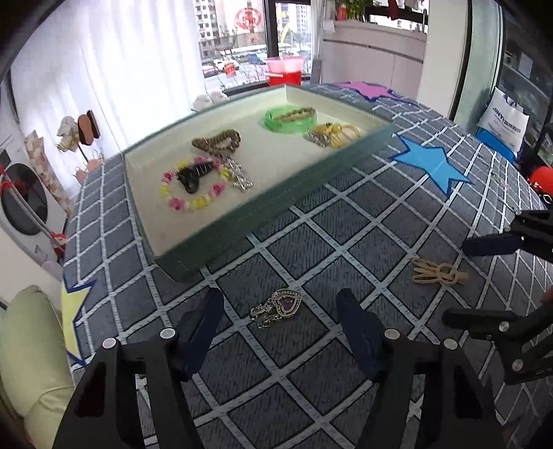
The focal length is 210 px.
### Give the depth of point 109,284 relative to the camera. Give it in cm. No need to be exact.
about 14 cm

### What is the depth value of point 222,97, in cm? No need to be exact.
about 134 cm

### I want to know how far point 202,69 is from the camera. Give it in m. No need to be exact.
about 1.20 m

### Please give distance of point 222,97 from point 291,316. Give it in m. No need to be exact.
about 1.70 m

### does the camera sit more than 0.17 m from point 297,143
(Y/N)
Y

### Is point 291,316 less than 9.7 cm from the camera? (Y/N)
N

